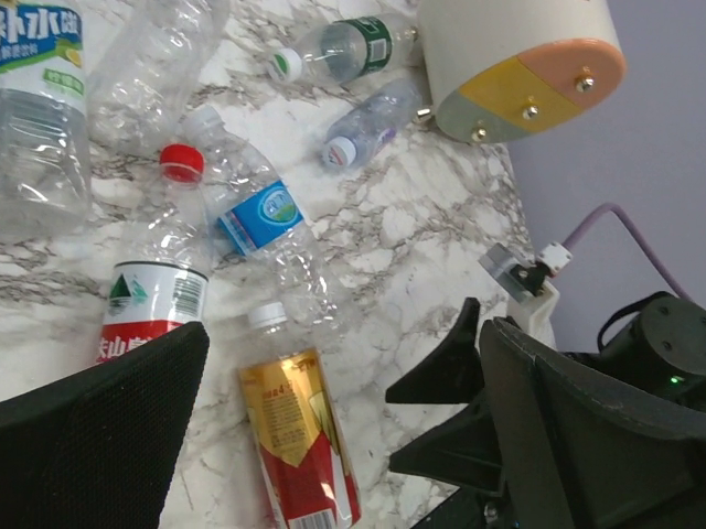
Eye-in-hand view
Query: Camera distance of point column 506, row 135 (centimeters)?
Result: Maybe 72.0 cm.
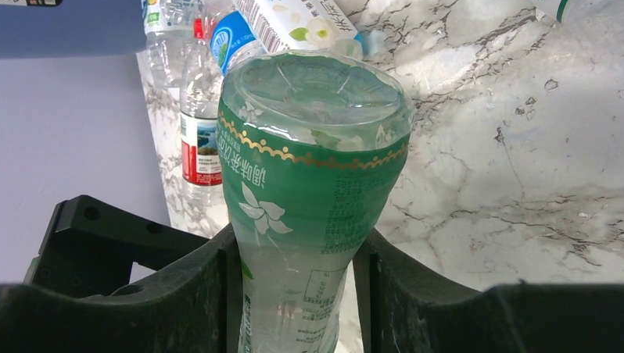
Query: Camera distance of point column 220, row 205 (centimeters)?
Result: Maybe 52.8 cm.
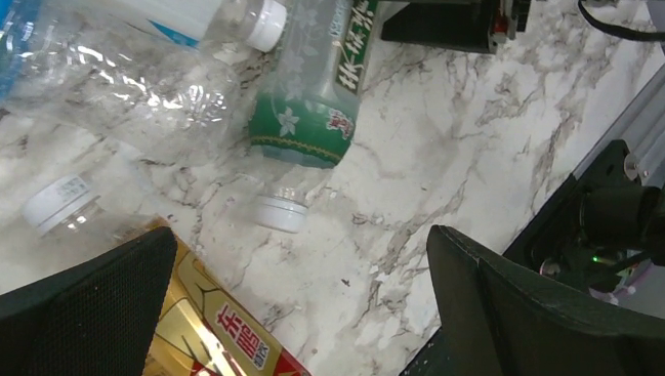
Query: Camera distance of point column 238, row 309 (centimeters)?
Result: Maybe 23.7 cm.
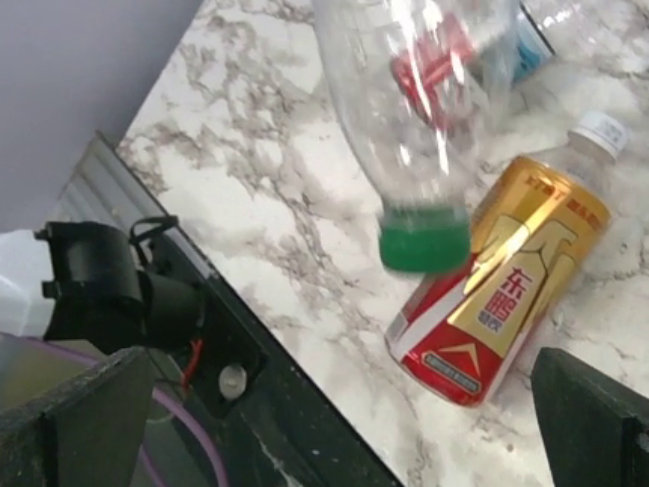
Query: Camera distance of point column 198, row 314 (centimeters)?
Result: Maybe 56.4 cm.
